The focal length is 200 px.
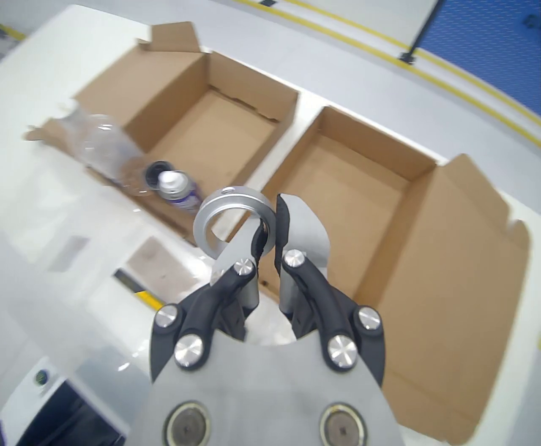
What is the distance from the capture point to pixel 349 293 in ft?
1.03

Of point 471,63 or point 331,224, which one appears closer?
point 331,224

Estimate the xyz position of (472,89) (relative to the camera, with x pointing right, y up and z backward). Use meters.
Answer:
(1.716, 1.064, -1.562)

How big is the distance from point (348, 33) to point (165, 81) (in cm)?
216.5

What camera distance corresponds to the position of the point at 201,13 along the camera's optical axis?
187.1 cm

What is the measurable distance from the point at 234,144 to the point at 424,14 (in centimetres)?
214.7

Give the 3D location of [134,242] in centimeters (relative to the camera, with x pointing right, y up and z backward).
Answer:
(-23.1, -4.8, -33.6)

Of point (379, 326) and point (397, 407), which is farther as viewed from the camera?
point (397, 407)

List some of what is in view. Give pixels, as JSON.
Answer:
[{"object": "metal ring", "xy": [231, 192]}]

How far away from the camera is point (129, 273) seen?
0.32 meters

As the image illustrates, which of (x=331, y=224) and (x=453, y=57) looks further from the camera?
(x=453, y=57)

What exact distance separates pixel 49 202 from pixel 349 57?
7.123ft

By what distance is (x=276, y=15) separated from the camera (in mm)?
1853

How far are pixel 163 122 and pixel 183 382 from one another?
0.45m

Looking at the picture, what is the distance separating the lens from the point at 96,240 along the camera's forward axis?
13.27 inches

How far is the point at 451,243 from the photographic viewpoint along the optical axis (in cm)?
29.6

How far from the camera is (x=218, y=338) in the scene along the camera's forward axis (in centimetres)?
6.1

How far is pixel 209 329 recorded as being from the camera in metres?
0.06
